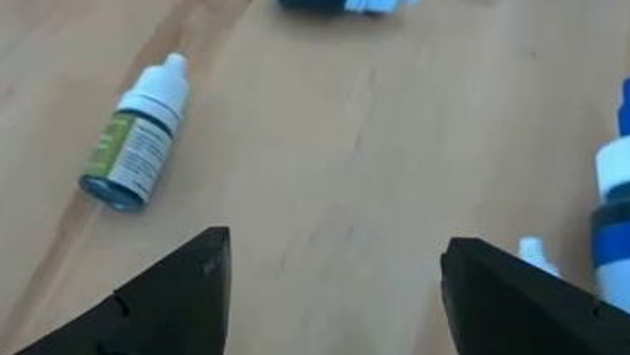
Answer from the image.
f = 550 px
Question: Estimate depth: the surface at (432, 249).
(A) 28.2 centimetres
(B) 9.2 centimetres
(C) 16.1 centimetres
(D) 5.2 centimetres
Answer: C

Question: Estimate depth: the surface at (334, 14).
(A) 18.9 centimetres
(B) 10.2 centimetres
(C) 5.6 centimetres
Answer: A

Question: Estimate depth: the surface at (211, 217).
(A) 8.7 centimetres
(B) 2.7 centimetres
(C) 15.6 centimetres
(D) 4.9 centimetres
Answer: C

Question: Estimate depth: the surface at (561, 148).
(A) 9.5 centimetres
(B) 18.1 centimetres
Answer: B

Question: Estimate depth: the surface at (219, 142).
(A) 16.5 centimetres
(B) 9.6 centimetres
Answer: A

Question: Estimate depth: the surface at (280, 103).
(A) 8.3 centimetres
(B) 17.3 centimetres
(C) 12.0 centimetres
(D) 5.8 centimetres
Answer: B

